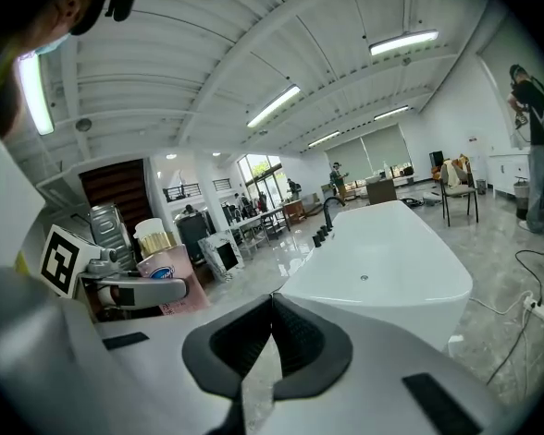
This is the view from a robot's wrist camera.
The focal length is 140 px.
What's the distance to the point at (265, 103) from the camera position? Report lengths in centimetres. 234.9
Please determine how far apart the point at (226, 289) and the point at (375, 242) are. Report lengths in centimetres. 205.3
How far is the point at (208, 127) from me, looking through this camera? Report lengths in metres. 2.470
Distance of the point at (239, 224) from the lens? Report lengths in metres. 2.851
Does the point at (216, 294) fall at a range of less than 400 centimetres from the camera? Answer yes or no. yes
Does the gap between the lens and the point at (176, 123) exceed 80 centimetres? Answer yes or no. yes
